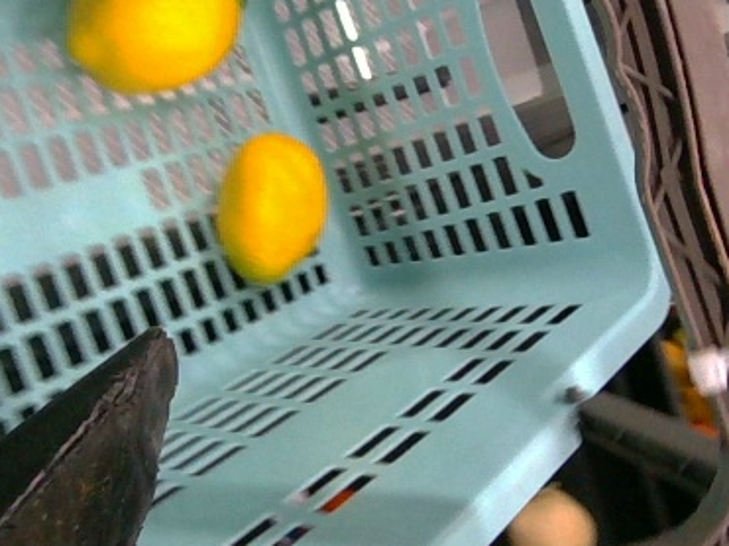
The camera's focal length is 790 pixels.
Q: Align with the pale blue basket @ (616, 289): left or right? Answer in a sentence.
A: For alignment with the pale blue basket @ (616, 289), the direction of travel is right.
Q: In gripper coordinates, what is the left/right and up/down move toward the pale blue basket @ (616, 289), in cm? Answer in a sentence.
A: Aligning the claw with the pale blue basket @ (616, 289) in the end effector's frame takes 8.6 cm to the right and 15.5 cm down.
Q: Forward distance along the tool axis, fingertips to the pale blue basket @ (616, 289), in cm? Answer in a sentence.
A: Along where the gripper points, the separation between its tips and the pale blue basket @ (616, 289) is 22.5 cm.
